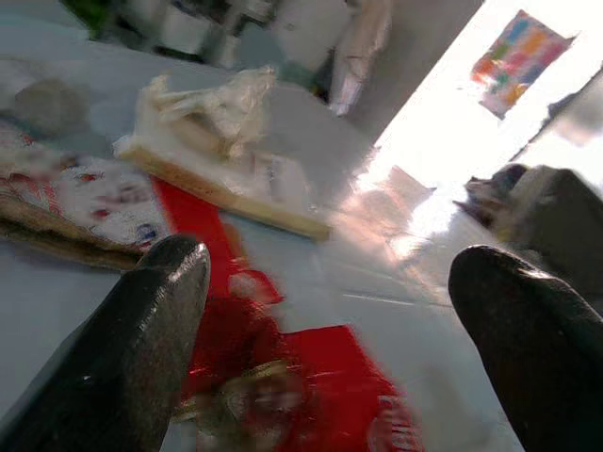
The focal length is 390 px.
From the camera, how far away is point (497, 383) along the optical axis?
0.274 ft

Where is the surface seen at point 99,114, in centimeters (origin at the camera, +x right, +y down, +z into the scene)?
(-14.2, -7.8, 26.5)

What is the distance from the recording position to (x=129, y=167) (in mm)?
231

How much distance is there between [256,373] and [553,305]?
95 mm

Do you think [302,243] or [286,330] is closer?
[286,330]

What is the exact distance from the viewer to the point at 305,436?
140 millimetres

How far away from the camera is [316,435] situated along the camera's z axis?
0.488ft

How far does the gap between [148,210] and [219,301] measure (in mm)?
85

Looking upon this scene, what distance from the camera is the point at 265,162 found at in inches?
13.66

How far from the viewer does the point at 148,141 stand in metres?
0.235

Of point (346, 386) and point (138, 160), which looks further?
point (138, 160)

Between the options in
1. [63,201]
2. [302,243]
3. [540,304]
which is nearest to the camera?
[540,304]

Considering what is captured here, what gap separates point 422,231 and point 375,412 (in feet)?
1.264

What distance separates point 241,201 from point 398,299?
15.7cm

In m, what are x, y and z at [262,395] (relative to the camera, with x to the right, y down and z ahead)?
(-0.014, 0.058, 0.129)

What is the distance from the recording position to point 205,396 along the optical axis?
133 mm

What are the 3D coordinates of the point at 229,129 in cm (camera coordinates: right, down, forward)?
(-5.6, -7.3, 28.8)

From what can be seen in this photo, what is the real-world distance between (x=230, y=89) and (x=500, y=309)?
0.900 feet

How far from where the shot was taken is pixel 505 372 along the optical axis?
8.0 centimetres

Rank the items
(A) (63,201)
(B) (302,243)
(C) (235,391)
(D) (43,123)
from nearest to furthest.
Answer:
(C) (235,391) → (A) (63,201) → (D) (43,123) → (B) (302,243)

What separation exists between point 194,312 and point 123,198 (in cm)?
13.8

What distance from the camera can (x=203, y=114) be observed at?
27.4 cm

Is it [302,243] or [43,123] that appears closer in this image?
[43,123]
